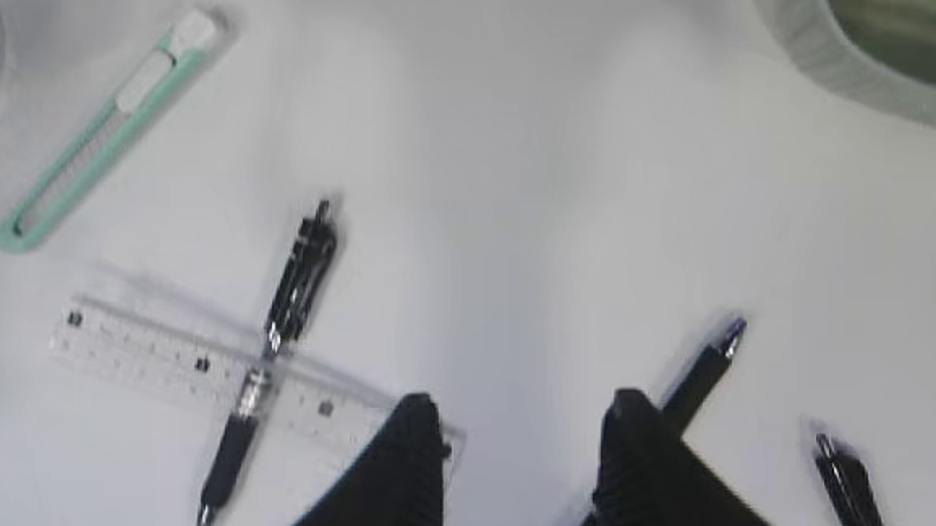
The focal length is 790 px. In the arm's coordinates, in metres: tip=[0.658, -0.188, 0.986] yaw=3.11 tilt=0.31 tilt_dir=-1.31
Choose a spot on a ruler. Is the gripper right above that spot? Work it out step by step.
Ruler: pixel (114, 343)
Going straight down, the gripper lands at: (546, 246)
Error right in the image ≈ -0.166 m
Error up in the image ≈ -0.037 m
Image right, in the arm's axes = (cos(yaw), sin(yaw)) = (cos(3.11), sin(3.11)) = (-1.000, 0.032)
Image up, in the arm's axes = (-sin(yaw), cos(yaw)) = (-0.032, -1.000)
Move = error right × image right + error up × image up = -0.166 × (-1.000, 0.032) + (-0.037) × (-0.032, -1.000) = (0.167, 0.032) m
Target = tip + move = (0.658, -0.188) + (0.167, 0.032) = (0.825, -0.156) m
Distance to move = √(0.167² + 0.032²) = 0.170 m
Lined up (within 0.02 m)? 0.170 ≥ 0.02, so no
